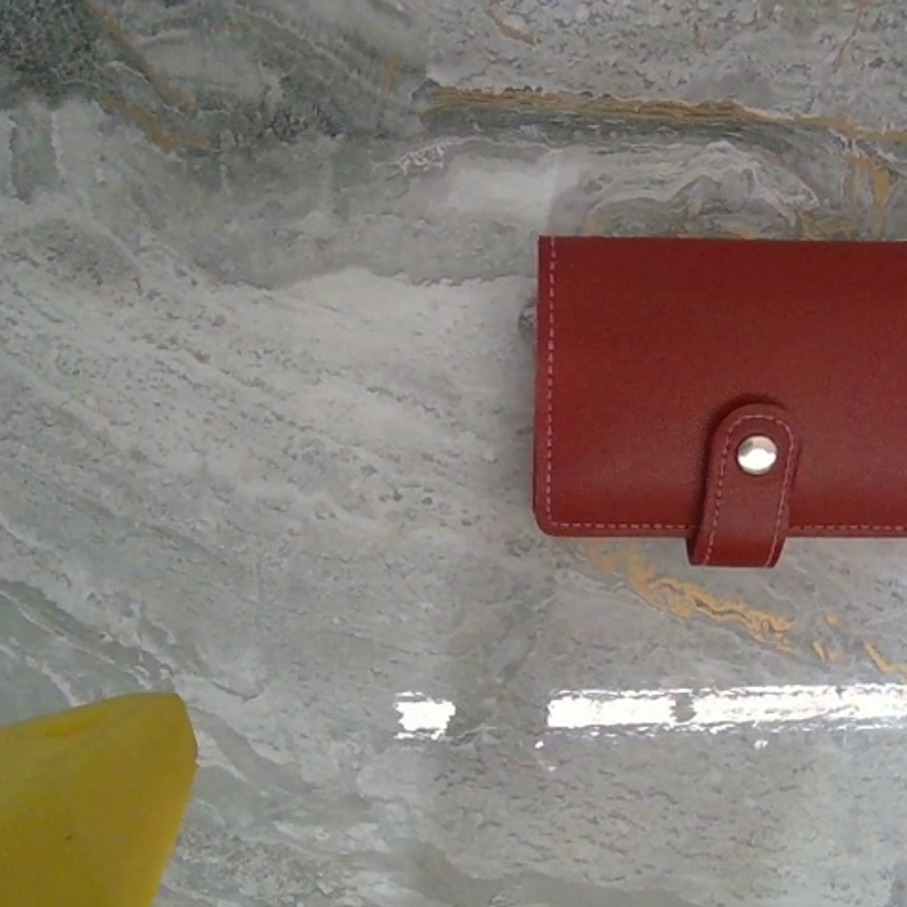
from the fingertips, is the snapped-shut card holder at (756, 370) under 20 centimetres away
Write 1 for yes and 0 for no.
Answer: 1
